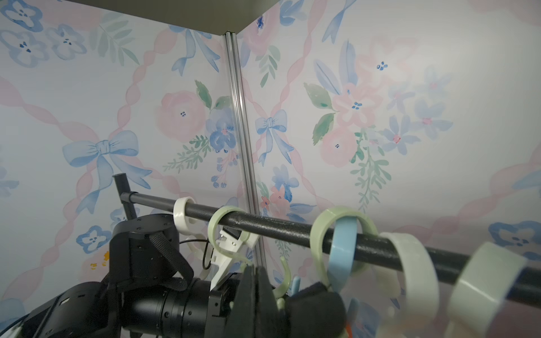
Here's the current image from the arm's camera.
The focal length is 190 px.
Pixel (243, 302) — depth?

0.069 metres

Pixel (59, 133) — depth?

0.407 metres

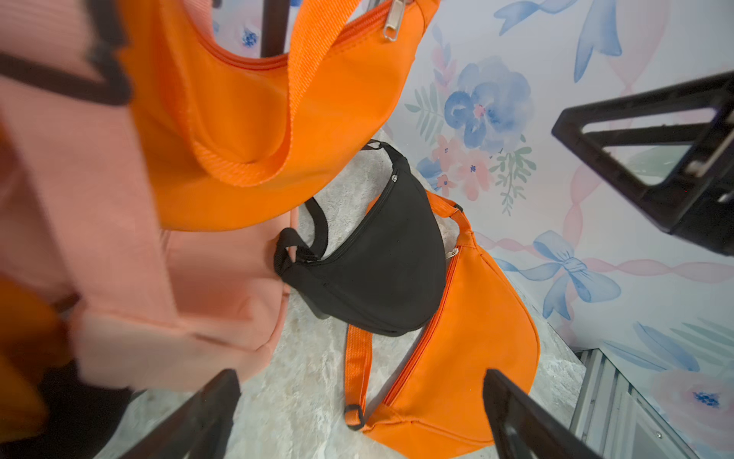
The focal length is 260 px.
Pixel (413, 165) — depth?

0.627 metres

Pixel (336, 345) — depth?

0.320 metres

